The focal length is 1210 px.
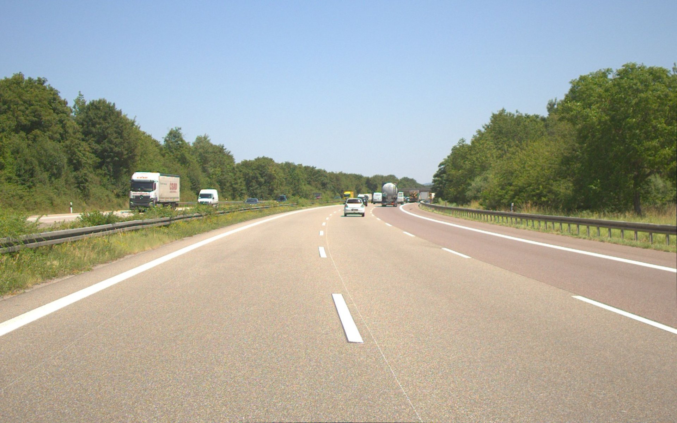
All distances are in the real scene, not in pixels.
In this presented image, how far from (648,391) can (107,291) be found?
1152 centimetres

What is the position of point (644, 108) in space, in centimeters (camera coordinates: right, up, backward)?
(1893, 605, -7427)

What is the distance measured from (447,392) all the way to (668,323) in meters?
6.68

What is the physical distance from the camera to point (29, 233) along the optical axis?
78.4ft

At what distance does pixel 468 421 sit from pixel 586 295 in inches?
476

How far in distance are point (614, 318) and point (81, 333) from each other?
278 inches

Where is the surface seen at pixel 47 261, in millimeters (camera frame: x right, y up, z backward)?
(-5406, -997, -22577)

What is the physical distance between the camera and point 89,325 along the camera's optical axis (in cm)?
1431

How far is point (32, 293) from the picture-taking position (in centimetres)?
1897

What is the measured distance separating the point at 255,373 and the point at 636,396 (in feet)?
10.6

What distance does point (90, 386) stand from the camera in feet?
32.3

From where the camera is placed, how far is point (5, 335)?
1329cm

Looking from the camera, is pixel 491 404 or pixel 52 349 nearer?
pixel 491 404

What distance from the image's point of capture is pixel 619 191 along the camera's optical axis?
76.8m

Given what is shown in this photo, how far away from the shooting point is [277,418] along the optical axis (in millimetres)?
8448

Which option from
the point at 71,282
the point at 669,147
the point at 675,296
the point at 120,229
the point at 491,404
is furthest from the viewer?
the point at 669,147

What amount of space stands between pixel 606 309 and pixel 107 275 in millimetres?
10343

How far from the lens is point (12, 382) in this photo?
32.6ft

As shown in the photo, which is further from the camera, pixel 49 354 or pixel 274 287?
pixel 274 287

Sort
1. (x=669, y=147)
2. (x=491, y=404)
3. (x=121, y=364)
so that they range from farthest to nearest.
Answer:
1. (x=669, y=147)
2. (x=121, y=364)
3. (x=491, y=404)

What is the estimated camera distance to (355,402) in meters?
9.18

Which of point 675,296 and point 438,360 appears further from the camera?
point 675,296

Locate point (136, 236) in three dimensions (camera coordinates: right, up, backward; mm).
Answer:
(-5636, -827, -34022)
